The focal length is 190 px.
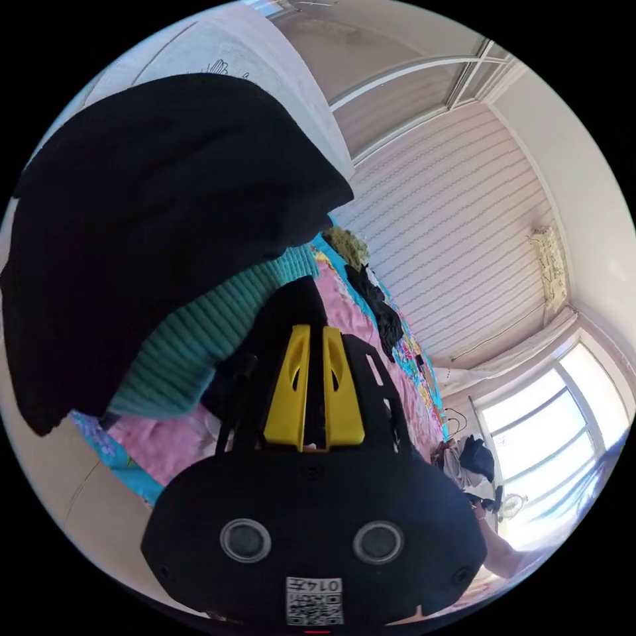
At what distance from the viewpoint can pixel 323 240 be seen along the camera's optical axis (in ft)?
3.435

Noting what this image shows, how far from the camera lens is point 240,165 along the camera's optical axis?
11.1 centimetres

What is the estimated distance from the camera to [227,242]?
11.6 cm

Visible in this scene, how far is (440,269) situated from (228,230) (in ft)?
6.645

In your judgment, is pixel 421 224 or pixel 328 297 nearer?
pixel 328 297

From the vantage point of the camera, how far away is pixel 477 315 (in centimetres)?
173.0

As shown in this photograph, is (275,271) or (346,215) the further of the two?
(346,215)

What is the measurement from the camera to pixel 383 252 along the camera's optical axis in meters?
1.687

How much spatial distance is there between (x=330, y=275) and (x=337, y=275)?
0.081 metres

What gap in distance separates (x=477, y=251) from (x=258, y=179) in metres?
2.169

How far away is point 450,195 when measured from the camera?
4.045 ft

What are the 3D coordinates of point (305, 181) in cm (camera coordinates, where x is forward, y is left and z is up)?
(16.1, 1.7, 15.0)

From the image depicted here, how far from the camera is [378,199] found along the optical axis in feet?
4.690

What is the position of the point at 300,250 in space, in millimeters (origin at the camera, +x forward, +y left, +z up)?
(228, 27, 96)

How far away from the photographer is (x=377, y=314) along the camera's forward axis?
1.077 meters

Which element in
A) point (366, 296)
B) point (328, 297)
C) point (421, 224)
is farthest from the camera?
point (421, 224)

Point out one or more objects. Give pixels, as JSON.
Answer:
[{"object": "teal ribbed knit", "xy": [205, 331]}, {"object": "large black fabric", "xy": [152, 218]}]

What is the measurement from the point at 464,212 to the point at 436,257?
55.6 centimetres
